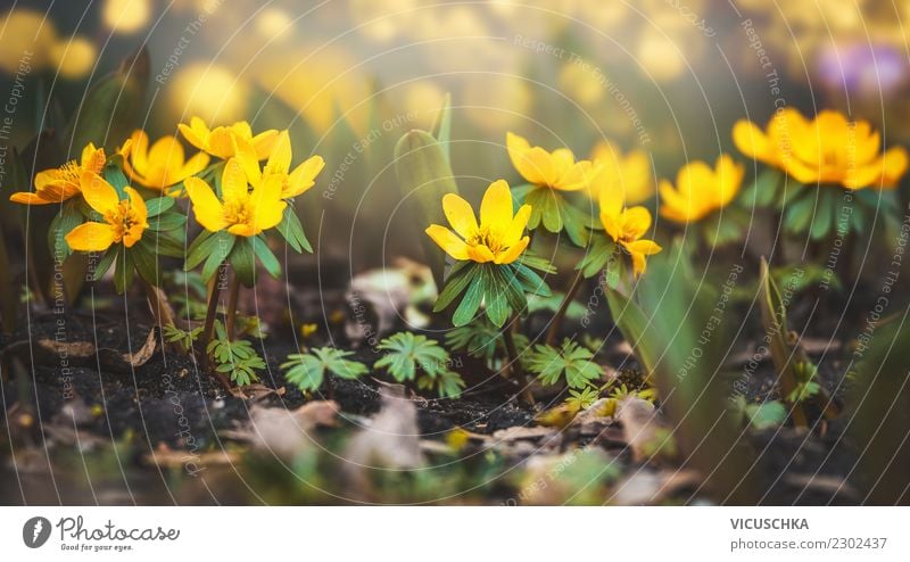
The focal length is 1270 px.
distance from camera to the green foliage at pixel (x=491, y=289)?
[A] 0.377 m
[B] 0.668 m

A

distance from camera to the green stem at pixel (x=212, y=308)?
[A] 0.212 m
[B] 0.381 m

B

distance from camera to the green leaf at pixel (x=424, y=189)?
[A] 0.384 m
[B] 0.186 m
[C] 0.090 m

A

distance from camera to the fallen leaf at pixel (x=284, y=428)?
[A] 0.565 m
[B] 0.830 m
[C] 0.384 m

C

